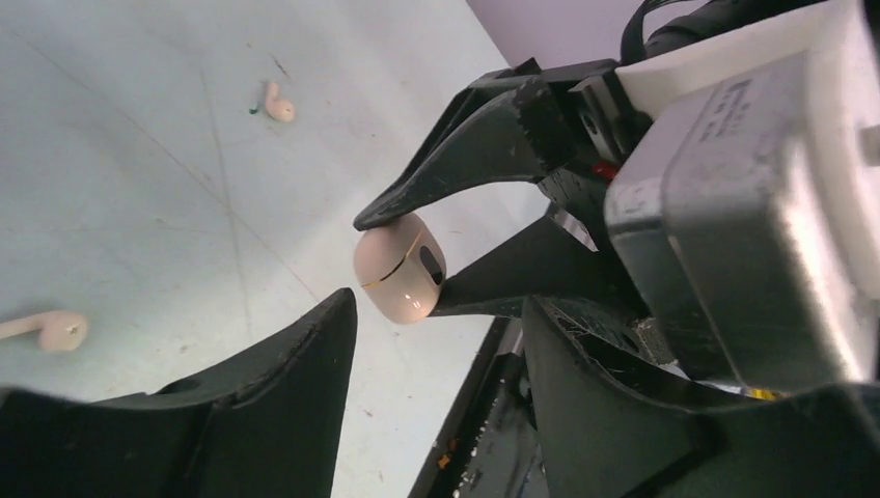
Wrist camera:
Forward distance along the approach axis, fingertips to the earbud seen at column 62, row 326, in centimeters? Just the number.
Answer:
1.4
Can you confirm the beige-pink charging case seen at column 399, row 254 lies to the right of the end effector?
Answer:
nope
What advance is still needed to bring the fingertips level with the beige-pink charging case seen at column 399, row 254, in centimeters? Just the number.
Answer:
3.5
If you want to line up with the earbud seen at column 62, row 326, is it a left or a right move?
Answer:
left
